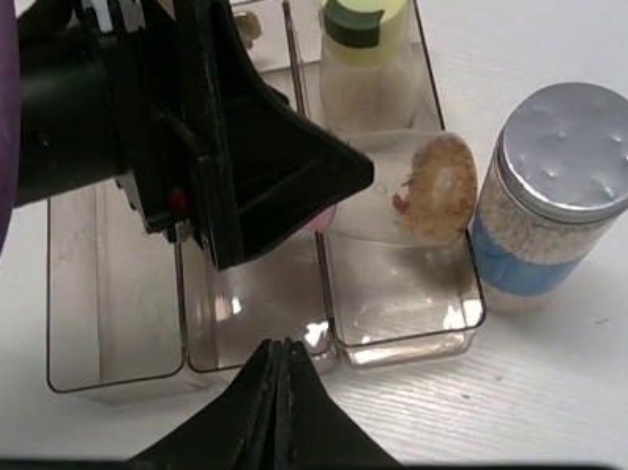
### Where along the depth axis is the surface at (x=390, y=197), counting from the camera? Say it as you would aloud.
thirty-one centimetres

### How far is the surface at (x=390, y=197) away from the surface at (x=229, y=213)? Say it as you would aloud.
eleven centimetres

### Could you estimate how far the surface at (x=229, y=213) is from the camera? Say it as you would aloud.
twenty-two centimetres

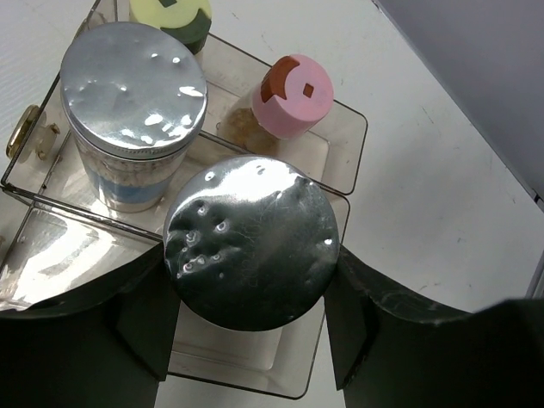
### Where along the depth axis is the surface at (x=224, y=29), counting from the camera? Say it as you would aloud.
thirty-three centimetres

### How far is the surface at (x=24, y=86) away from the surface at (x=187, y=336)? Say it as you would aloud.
twenty-three centimetres

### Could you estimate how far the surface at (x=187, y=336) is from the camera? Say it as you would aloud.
twenty-seven centimetres

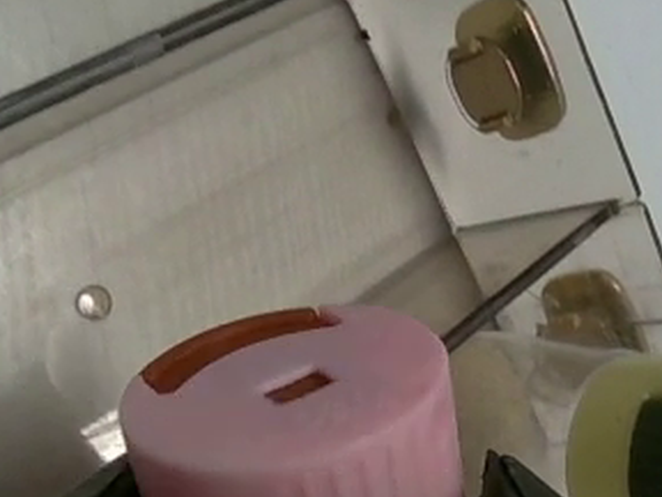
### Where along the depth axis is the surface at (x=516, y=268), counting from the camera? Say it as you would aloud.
twenty-seven centimetres

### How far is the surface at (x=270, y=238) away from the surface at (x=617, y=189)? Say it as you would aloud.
nine centimetres

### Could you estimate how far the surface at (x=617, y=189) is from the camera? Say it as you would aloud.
twenty-three centimetres

